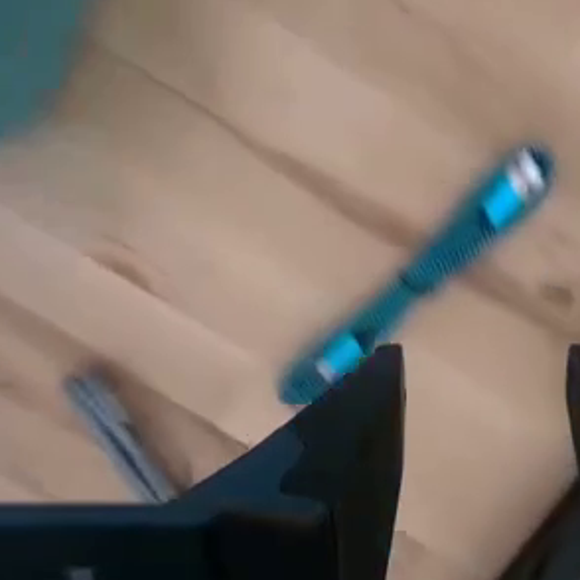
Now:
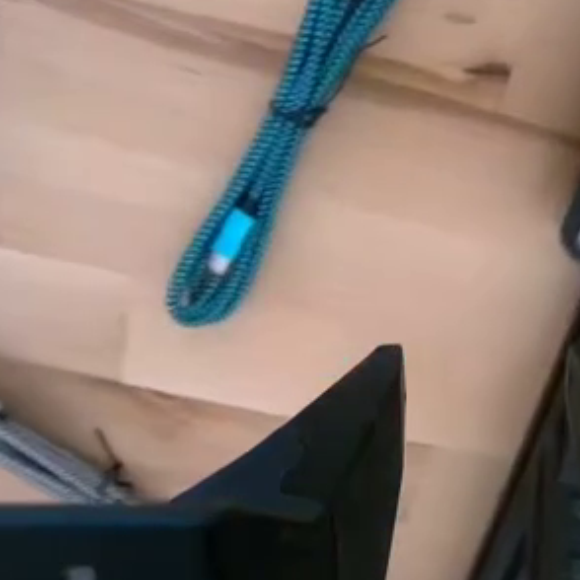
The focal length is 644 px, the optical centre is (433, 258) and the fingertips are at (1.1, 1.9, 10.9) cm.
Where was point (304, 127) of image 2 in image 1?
[416, 293]
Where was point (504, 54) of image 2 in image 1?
[572, 286]
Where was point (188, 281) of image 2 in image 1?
[296, 372]
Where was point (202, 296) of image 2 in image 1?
[302, 387]
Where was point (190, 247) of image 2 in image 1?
[306, 349]
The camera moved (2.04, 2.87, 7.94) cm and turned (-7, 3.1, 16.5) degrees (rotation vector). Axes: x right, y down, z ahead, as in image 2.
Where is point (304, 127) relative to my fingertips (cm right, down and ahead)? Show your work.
Same point in image 1: (416, 293)
Lens distortion: small
Corrected for the turn = (416, 293) rotated by (7, -3.1, -16.5) degrees = (381, 224)
Parallax in y = 224 - 127 = 97 px
Pixels from centre = 224 - 258 = -34 px
Depth = (focal length * move down - pixels from centre * move ahead) / parallax = (644 * 2.87 - (-34) * 7.94) / 97 = (1848.28 - (-269.96)) / 97 = 2118.24 / 97 = 21.8 cm
Right of the camera = (x - centre x) * depth / focal length = (304 - 433) * 21.8 / 644 = -4.4 cm
Down from the camera = (y - centre y) * depth / focal length = (127 - 258) * 21.8 / 644 = -4.4 cm
Offset = (right, down, depth) - fingertips = (-4.4, -4.4, 21.8) - (1.1, 1.9, 10.9) = (-5.5, -6.3, 10.9) cm
Between the fingers? no
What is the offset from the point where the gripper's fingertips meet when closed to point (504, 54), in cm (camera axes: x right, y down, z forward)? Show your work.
Same point in image 1: (572, 286)
Lens distortion: small
Corrected for the turn = (572, 286) rotated by (7, -3.1, -16.5) degrees = (528, 173)
Parallax in y = 173 - 54 = 119 px
Pixels from centre = 173 - 258 = -85 px
Depth = (focal length * move down - pixels from centre * move ahead) / parallax = (644 * 2.87 - (-85) * 7.94) / 119 = (1848.28 - (-674.9)) / 119 = 2523.18 / 119 = 21.2 cm
Right of the camera = (x - centre x) * depth / focal length = (504 - 433) * 21.2 / 644 = 2.3 cm
Down from the camera = (y - centre y) * depth / focal length = (54 - 258) * 21.2 / 644 = -6.7 cm
Offset = (right, down, depth) - fingertips = (2.3, -6.7, 21.2) - (1.1, 1.9, 10.9) = (1.2, -8.6, 10.3) cm
Between the fingers? no
